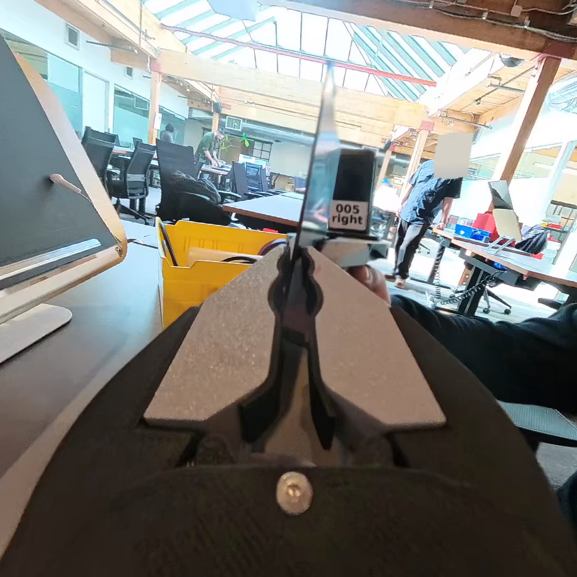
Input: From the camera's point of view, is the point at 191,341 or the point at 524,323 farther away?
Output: point at 524,323
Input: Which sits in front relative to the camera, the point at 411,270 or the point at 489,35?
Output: point at 489,35
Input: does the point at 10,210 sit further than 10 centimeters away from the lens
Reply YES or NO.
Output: YES
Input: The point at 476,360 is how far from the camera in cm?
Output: 37.8
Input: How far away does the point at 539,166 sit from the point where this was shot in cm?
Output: 475.1
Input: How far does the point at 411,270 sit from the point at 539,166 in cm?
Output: 267.1
